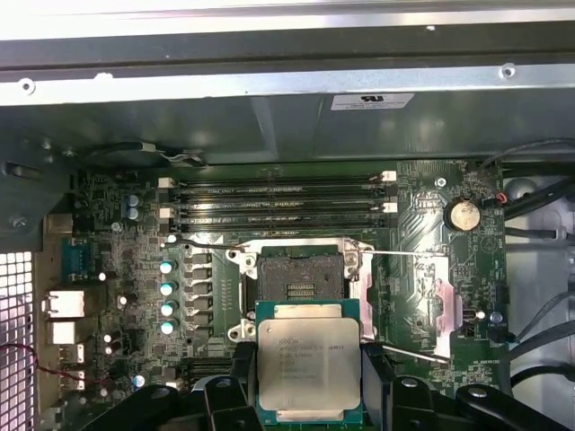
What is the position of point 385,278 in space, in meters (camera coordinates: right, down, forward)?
(0.069, 0.041, 0.246)

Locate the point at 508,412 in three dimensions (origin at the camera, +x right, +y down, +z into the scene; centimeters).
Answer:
(6.1, 5.2, 9.6)

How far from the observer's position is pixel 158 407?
0.324ft

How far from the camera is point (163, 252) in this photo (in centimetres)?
25.0

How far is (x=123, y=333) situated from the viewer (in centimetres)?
24.8

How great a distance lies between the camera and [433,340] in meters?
0.24

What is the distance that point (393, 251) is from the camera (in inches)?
9.71

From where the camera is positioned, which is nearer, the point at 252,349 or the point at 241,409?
the point at 241,409

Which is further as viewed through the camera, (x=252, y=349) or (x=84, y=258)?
(x=84, y=258)

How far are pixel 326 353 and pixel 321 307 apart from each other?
0.02 meters

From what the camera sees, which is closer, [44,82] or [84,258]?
[44,82]

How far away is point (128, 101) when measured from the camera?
0.10 meters

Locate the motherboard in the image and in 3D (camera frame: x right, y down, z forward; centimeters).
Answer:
[118, 260], at (-11.8, 2.9, 25.0)

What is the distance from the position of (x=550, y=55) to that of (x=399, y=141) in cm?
10.4

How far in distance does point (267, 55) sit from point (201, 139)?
0.11 meters

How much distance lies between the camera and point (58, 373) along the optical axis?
0.721ft

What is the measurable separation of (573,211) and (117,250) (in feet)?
1.09

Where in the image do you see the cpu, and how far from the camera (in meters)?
(310, 359), 0.150 meters

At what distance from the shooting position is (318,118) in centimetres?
15.7
